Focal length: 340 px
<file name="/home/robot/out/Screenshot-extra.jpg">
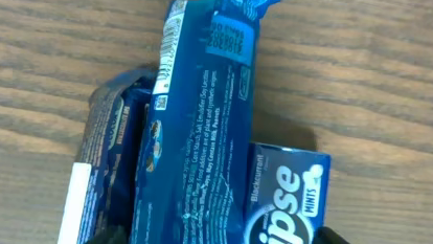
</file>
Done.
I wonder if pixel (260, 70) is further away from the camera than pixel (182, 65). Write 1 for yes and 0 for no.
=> 1
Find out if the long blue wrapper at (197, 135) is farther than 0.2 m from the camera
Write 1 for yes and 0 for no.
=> 0
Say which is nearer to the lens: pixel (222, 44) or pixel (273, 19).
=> pixel (222, 44)
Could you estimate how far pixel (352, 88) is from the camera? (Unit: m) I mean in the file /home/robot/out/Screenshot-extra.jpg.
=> 0.186
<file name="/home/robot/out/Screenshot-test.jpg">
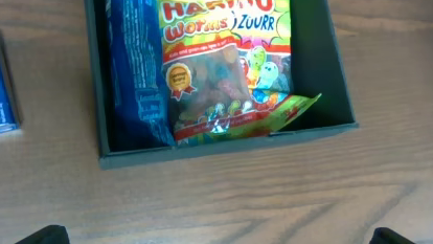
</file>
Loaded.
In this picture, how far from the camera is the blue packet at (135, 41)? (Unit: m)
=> 0.270
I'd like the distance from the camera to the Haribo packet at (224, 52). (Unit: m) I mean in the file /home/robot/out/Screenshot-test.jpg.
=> 0.316
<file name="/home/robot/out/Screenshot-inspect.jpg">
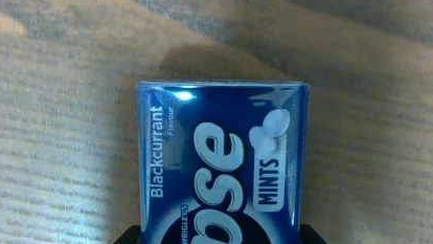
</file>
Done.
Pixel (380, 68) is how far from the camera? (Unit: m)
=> 0.095
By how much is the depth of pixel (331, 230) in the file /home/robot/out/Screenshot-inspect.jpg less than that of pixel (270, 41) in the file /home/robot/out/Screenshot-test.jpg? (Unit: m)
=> 0.235
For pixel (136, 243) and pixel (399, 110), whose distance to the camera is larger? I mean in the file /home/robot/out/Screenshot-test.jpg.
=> pixel (399, 110)
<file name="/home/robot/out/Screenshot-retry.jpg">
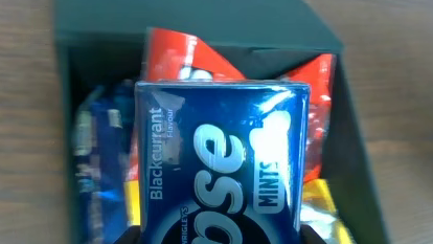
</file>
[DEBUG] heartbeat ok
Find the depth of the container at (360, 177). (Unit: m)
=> 0.243
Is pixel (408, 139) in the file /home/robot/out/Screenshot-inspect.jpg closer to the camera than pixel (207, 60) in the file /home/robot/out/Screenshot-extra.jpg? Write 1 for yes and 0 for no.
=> 1
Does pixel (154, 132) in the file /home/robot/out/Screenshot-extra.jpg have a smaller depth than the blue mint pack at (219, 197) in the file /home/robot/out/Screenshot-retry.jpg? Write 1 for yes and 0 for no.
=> 0
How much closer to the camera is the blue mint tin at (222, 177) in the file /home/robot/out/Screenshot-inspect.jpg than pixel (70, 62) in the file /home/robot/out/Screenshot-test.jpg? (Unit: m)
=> 0.222
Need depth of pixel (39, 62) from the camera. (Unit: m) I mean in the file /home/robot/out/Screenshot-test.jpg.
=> 0.288
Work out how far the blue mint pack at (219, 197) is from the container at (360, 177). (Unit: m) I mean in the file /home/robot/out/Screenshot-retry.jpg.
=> 0.199
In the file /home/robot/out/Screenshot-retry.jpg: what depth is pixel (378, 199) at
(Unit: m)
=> 0.231
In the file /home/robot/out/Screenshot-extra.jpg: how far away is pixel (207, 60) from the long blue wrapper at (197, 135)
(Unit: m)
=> 0.031
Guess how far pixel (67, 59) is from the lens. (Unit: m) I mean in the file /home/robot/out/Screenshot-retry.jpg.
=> 0.189
